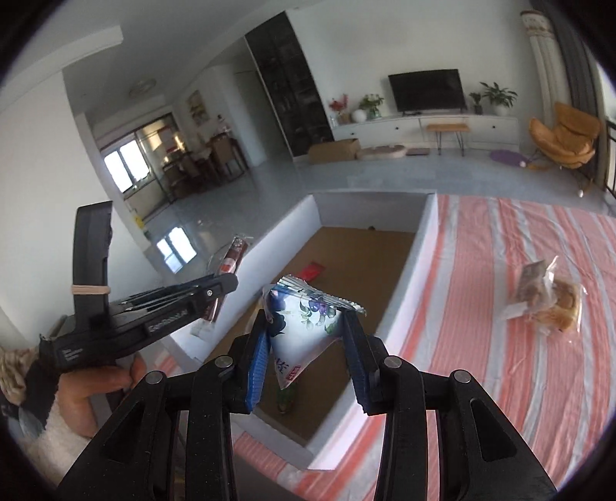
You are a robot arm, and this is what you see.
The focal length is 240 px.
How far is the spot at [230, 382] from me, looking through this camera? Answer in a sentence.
The estimated depth of the spot at [230, 382] from the camera is 0.2 feet.
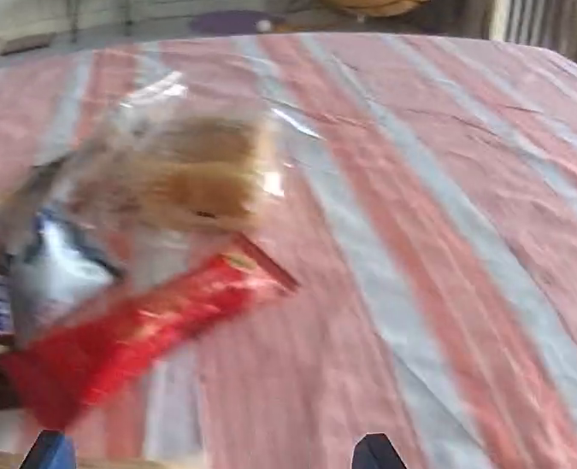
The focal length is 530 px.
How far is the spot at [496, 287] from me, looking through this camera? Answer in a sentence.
The estimated depth of the spot at [496, 287] from the camera is 0.9 feet.
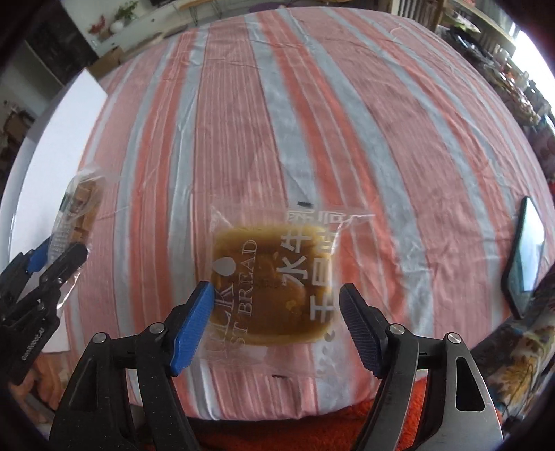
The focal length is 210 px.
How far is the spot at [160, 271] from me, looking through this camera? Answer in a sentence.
The estimated depth of the spot at [160, 271] from the camera is 0.5 feet.
